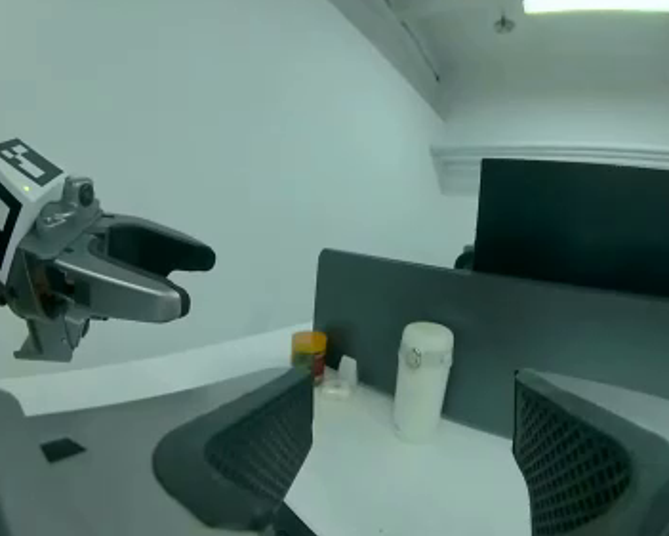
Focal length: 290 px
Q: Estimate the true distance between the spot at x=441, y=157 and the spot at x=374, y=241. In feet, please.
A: ~5.2 ft
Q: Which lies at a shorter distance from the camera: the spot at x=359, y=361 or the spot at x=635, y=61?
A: Pretty sure it's the spot at x=359, y=361.
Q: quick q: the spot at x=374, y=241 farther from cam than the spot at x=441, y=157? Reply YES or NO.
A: NO
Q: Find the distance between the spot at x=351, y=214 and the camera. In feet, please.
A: Looks like 6.4 ft.
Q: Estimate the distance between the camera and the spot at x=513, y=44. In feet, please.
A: The camera is 7.0 ft from the spot at x=513, y=44.
